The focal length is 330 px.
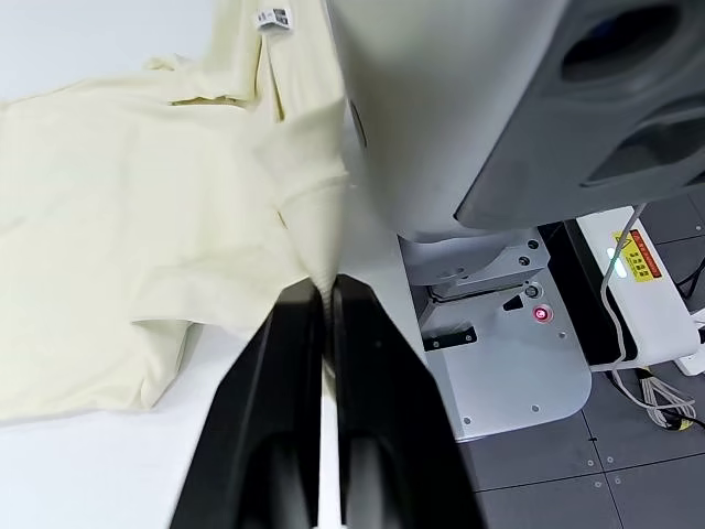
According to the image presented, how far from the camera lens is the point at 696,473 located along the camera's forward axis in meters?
0.785

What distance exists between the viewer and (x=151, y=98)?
290 millimetres

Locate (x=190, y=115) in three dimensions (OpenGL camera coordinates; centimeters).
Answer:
(-13.3, 13.6, -27.7)

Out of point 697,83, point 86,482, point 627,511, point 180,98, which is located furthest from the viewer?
point 627,511

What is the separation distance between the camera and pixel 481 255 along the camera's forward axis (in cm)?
26.9

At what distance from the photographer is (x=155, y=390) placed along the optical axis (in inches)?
8.16

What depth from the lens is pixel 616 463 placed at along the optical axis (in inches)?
32.32

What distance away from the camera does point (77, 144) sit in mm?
288

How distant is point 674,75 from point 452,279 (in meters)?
0.234

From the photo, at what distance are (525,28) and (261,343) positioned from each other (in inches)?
3.42

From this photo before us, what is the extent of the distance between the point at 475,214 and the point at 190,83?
27.0cm

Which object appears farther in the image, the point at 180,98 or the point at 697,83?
the point at 180,98

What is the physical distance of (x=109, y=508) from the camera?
192 millimetres

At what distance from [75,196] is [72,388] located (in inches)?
6.02

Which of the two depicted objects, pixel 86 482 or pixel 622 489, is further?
pixel 622 489

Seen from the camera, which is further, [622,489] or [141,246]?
[622,489]

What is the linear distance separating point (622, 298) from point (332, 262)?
0.762 metres

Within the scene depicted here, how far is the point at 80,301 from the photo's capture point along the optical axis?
237mm

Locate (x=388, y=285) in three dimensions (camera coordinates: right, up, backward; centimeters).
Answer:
(2.5, -0.4, -22.4)

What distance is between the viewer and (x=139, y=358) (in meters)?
0.214

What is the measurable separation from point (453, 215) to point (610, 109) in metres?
0.064

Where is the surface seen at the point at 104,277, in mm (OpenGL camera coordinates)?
(-178, 2, -241)

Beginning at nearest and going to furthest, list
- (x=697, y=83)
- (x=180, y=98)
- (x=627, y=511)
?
(x=697, y=83)
(x=180, y=98)
(x=627, y=511)
